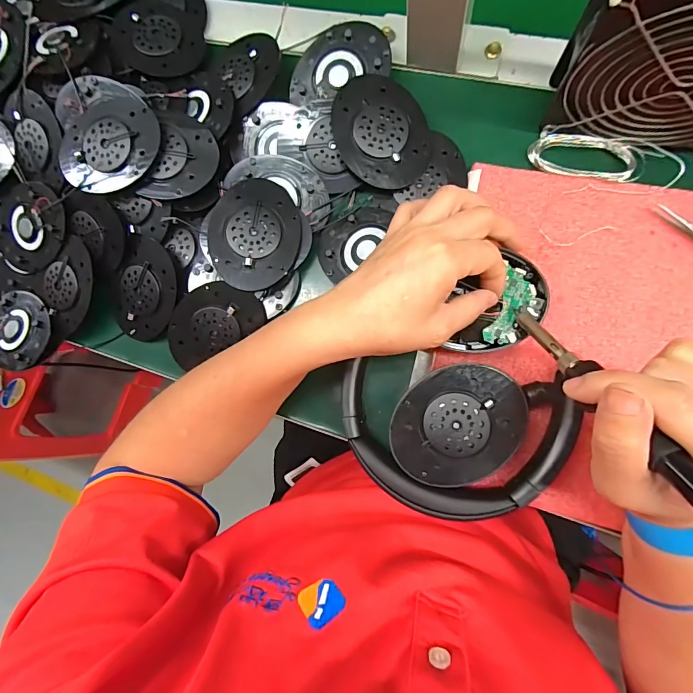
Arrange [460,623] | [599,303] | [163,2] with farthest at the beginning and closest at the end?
[163,2] > [599,303] > [460,623]

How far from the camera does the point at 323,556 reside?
0.906 feet

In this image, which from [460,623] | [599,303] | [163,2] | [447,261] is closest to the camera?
[447,261]

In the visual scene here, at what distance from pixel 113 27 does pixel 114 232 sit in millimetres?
185

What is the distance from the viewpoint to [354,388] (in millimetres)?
296

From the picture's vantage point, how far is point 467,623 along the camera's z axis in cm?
26.2

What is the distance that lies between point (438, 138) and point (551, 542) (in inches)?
17.13

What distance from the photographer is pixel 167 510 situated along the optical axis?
25.8 cm

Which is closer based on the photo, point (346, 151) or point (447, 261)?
point (447, 261)

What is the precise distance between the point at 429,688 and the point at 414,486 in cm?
10.6

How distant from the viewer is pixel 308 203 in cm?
32.0

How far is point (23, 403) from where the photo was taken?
0.713m

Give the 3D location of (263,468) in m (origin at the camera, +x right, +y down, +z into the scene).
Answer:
(-0.122, 0.175, 0.579)

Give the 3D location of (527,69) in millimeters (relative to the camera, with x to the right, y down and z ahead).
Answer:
(137, -212, 312)

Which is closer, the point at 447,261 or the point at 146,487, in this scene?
the point at 447,261

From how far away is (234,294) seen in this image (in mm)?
303

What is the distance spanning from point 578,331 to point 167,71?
386 mm

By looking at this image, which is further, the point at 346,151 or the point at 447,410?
the point at 346,151

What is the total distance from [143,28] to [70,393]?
1.065m

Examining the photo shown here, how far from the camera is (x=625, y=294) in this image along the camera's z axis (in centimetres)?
28.9

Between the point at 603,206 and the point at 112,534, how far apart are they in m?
0.386

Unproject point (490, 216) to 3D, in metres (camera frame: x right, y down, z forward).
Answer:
(0.087, -0.080, 0.250)

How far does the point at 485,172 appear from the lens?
304 millimetres
